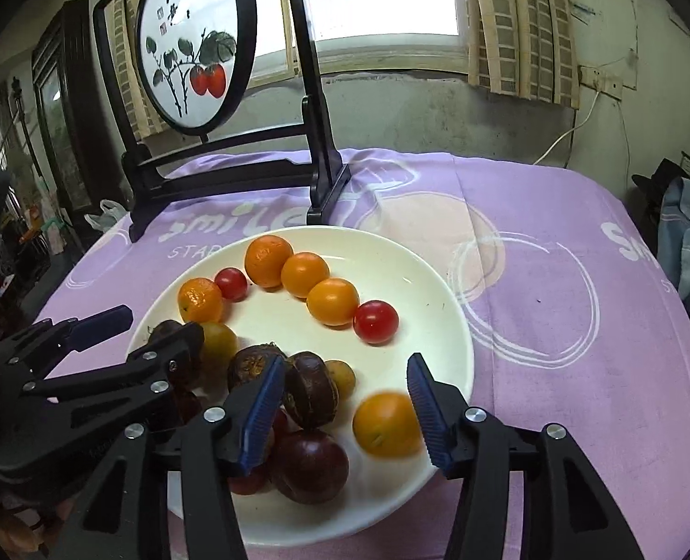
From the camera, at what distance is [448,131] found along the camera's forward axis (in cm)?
80.2

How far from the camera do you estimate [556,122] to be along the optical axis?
2.071 ft

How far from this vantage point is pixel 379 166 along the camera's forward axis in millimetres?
403

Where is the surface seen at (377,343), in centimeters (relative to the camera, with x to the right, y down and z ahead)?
(2.2, 4.3, 19.2)

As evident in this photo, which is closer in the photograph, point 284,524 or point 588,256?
point 284,524

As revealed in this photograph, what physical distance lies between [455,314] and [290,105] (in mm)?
945

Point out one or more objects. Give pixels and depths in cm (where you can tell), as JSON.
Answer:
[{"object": "white plate", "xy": [443, 314], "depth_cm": 18.7}, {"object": "round painted screen", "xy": [191, 49]}, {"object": "orange fruit", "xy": [385, 424], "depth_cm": 12.6}]

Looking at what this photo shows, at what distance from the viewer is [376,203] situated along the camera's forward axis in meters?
0.328

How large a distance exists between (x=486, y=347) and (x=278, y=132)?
31.3cm

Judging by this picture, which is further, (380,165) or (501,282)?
(380,165)

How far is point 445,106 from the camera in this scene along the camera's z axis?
2.436ft

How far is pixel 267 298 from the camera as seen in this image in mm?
245

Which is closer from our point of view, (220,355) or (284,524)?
(284,524)

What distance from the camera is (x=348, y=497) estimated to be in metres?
0.118

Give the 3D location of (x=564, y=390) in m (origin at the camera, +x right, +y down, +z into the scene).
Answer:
(0.150, 0.074, 0.143)

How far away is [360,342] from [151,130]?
1.090 metres

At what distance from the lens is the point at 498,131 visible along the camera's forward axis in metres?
0.743

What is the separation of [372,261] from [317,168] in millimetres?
141
